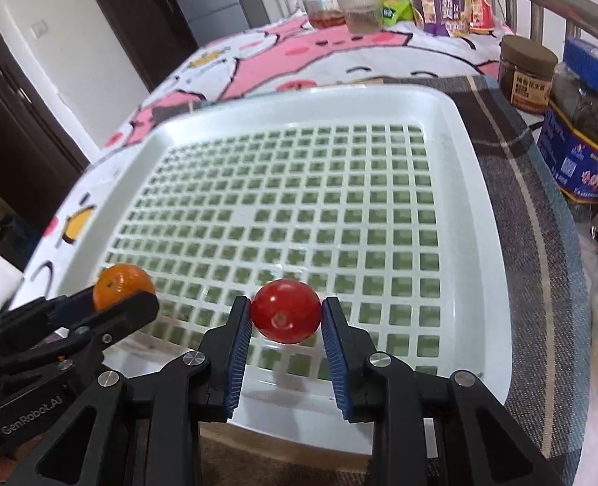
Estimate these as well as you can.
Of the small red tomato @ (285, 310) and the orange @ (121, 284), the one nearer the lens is the small red tomato.
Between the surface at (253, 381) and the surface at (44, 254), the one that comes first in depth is the surface at (253, 381).
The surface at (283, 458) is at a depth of 11.8 centimeters.
